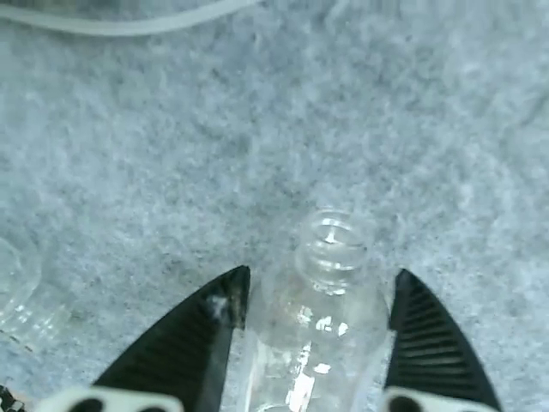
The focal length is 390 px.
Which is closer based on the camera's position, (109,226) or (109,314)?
(109,226)

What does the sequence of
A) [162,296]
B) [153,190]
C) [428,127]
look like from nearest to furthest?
[428,127] < [153,190] < [162,296]

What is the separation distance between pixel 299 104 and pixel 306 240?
0.140 feet

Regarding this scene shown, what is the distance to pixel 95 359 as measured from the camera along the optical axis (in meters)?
0.17

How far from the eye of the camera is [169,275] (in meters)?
0.14

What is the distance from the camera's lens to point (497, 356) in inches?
5.42

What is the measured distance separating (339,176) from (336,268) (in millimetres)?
29

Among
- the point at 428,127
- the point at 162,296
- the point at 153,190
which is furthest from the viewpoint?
the point at 162,296

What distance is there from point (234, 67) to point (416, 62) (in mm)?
46

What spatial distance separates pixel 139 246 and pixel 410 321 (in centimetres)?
9.3

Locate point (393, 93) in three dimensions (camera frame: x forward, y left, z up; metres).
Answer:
(0.100, -0.028, 0.029)

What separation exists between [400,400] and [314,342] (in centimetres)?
6.0

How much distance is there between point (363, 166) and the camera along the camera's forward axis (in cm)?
11.1

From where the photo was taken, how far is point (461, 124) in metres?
0.10

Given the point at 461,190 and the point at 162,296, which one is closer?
the point at 461,190

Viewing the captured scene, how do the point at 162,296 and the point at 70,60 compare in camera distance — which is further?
the point at 162,296

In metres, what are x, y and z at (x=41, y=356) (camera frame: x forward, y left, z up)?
(0.175, 0.110, -0.068)

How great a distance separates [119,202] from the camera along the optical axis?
129mm

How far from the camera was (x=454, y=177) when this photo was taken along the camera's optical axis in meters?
0.11

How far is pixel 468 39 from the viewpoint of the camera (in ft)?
0.30

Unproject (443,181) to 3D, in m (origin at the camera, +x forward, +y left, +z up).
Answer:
(0.110, -0.045, 0.007)

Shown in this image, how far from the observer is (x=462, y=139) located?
10.4 centimetres

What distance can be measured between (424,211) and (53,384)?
185 mm
